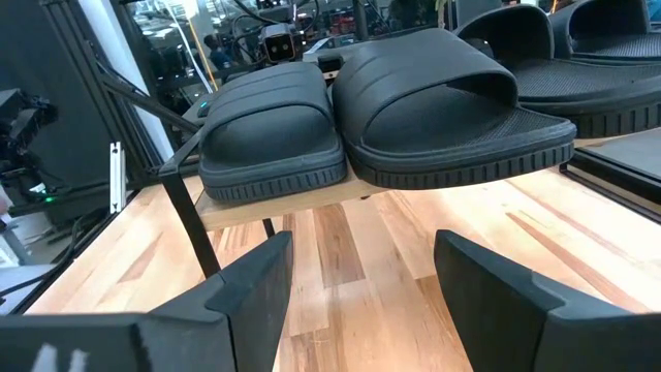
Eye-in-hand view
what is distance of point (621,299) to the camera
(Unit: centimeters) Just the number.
26.0
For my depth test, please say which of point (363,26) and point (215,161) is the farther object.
point (363,26)
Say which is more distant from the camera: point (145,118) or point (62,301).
point (145,118)
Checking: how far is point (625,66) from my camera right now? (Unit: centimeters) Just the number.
21.3
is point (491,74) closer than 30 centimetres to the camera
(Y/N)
Y
